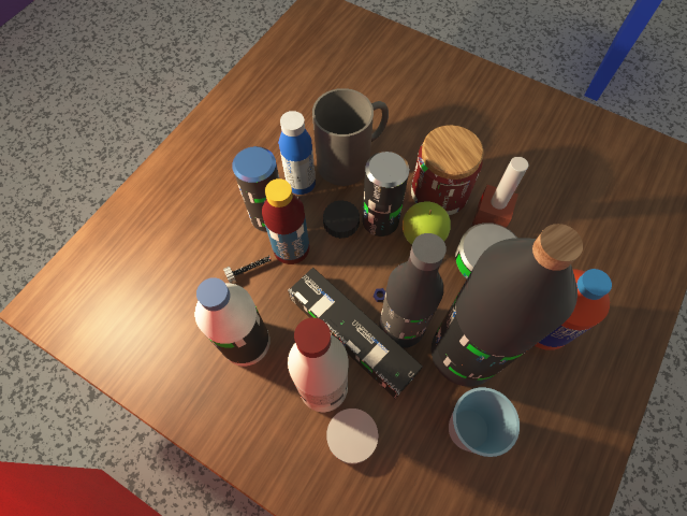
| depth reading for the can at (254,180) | 58.8 cm. |
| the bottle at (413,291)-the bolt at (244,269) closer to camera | The bottle. |
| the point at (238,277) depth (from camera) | 67.8 cm. |
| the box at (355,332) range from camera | 60.9 cm. |
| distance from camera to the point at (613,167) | 75.3 cm. |
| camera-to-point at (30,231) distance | 144.1 cm. |
